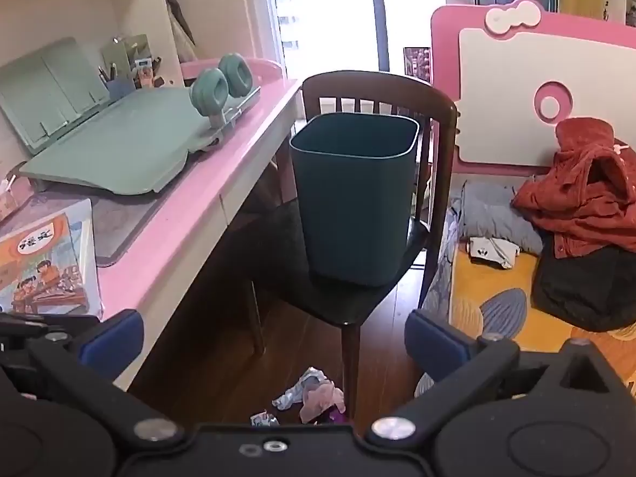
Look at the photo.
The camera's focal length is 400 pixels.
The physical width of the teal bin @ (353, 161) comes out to 20.5 cm.
